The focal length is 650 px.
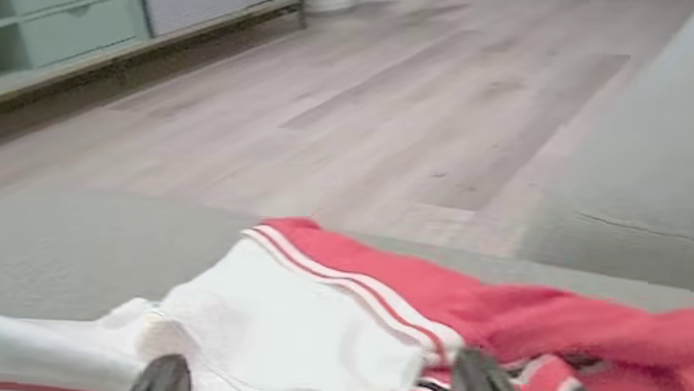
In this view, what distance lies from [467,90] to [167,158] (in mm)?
881

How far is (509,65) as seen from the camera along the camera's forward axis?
2.211 meters

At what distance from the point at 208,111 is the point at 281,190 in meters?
0.745

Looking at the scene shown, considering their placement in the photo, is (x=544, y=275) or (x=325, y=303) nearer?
(x=325, y=303)

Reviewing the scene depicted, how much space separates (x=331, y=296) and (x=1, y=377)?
14.6cm

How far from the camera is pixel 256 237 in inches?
15.02

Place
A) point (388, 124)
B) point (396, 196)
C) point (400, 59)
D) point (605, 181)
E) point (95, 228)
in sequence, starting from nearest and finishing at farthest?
point (95, 228) < point (605, 181) < point (396, 196) < point (388, 124) < point (400, 59)

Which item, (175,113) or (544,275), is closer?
(544,275)

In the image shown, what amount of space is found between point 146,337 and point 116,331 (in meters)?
0.030

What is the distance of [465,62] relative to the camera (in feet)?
7.454

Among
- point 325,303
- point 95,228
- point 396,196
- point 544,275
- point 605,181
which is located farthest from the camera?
point 396,196

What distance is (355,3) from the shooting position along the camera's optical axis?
3.598m

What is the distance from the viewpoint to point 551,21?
2731mm

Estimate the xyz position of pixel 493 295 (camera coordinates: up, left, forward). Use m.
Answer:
(-0.046, -0.068, 0.300)

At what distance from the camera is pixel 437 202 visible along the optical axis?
1.329m

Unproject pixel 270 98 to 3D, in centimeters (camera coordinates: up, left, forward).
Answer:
(29.9, 24.5, 213.5)

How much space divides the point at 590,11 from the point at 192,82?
161.3 cm

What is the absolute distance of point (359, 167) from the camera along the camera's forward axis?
1.531m

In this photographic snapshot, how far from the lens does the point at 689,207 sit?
478mm

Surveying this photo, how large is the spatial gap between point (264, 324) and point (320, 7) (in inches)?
125.95

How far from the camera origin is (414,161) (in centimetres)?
152.9

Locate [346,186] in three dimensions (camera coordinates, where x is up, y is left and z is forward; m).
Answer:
(0.017, 0.002, 1.436)

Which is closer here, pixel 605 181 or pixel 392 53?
pixel 605 181
